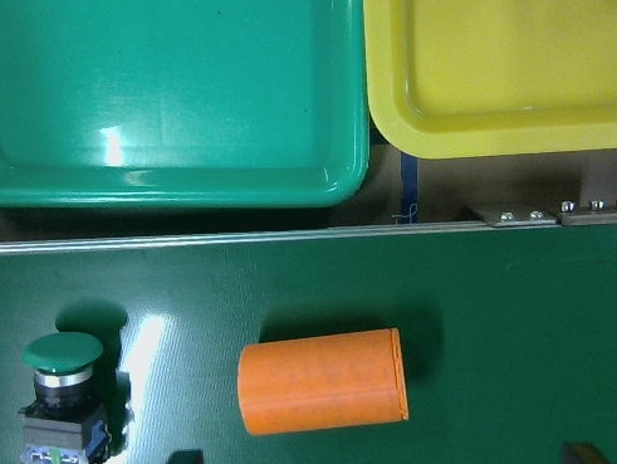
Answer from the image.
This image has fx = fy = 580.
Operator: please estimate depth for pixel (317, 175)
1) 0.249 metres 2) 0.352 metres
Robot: 2
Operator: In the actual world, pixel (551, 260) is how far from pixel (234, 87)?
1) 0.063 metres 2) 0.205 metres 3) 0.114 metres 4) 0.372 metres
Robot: 2
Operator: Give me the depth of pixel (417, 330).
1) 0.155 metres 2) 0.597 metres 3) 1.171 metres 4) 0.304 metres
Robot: 4
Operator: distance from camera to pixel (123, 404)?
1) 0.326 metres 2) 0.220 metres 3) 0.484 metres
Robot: 1
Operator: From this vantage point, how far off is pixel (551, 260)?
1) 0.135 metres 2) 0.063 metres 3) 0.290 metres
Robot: 3
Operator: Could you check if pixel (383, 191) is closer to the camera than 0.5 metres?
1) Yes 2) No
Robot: 1
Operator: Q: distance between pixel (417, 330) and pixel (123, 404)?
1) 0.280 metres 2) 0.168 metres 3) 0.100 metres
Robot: 2
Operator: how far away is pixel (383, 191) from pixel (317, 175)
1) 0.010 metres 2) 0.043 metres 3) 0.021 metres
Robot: 2
